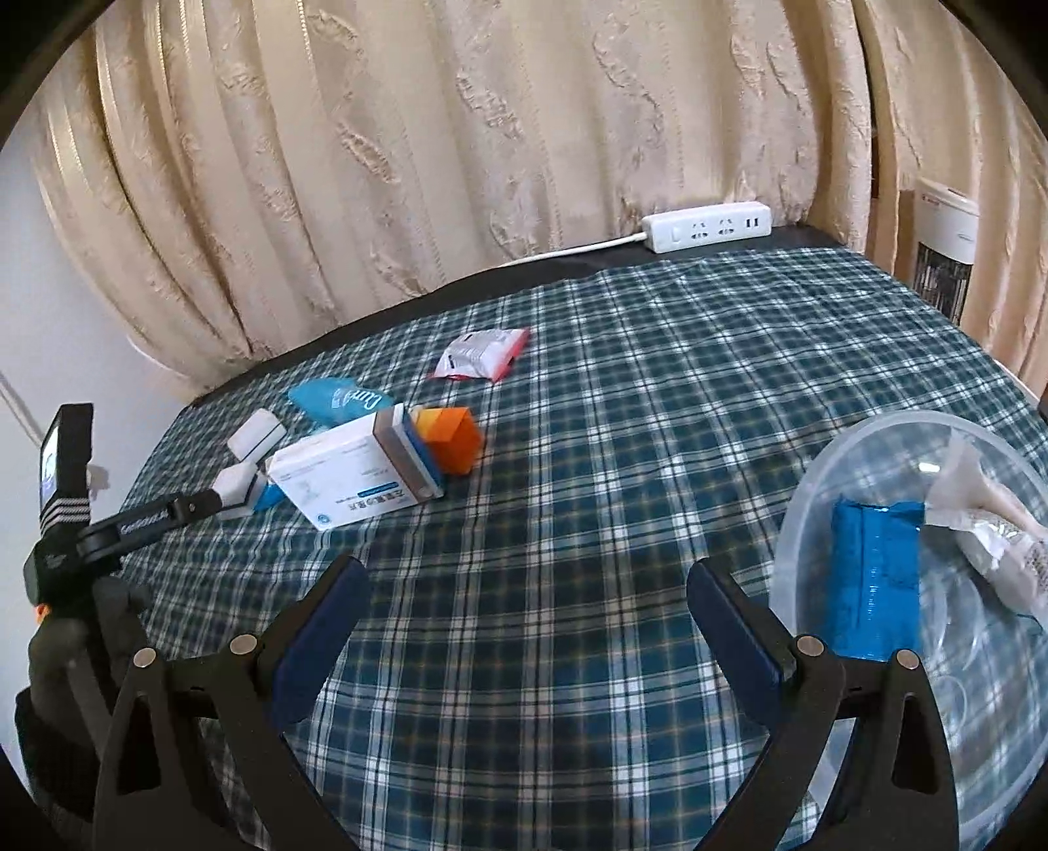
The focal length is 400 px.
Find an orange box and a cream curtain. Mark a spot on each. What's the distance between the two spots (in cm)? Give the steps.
Orange box: at (452, 439), depth: about 24.4 cm
Cream curtain: at (459, 144), depth: about 36.5 cm
Offset across the image: about 34.1 cm
Depth offset = 36.5 - 24.4 = 12.1 cm
Straight-line distance = sqrt(offset across the image^2 + depth offset^2) = sqrt(34.1^2 + 12.1^2) = 36.2 cm
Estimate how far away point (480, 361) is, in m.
0.315
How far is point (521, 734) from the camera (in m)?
0.139
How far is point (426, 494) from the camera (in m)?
0.247
